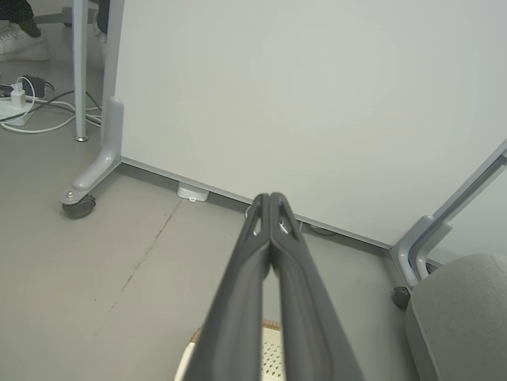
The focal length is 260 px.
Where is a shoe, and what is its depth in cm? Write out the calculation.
Position in the image: (10, 45)
Edges: (5, 27), (6, 60)
Span in pixels = √((6 − 5)² + (60 − 27)²) = 33 px
Actual span ≈ 13.7 cm
Distance = focal length × actual span / span in pixels = 260 × 13.7 / 33 = 107.9 cm
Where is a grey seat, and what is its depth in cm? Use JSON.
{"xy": [503, 319], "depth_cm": 44.7}
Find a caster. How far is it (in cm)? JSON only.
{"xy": [78, 209], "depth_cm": 60.1}
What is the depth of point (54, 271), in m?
0.51
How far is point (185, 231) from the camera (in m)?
0.71
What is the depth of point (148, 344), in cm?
47.1
